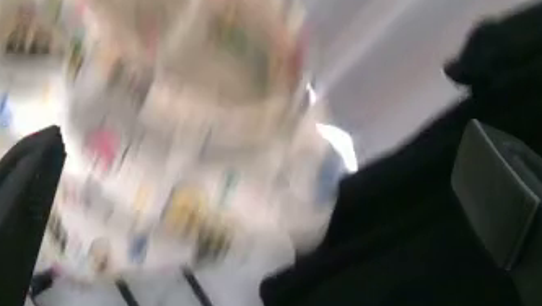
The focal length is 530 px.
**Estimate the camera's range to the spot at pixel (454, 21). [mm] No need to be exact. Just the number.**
942

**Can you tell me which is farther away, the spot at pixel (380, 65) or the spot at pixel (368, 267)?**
spot at pixel (380, 65)

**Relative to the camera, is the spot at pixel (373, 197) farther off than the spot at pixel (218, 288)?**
no

